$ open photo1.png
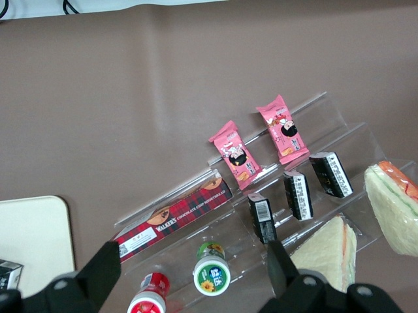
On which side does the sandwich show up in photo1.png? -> Right.
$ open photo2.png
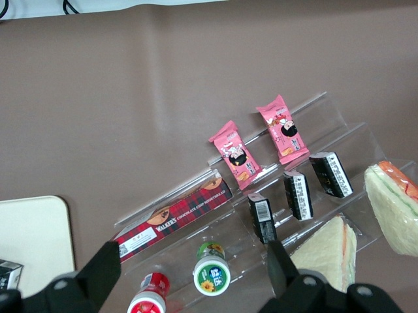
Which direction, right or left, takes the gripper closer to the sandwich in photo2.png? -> Right.
